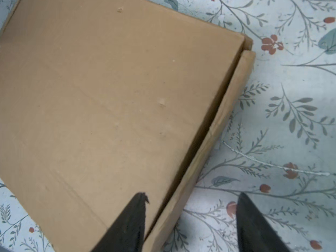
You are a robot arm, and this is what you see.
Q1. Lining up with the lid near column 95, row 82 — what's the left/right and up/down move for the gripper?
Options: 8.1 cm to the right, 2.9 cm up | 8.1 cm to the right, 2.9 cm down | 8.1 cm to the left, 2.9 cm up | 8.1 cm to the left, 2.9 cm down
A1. 8.1 cm to the left, 2.9 cm up

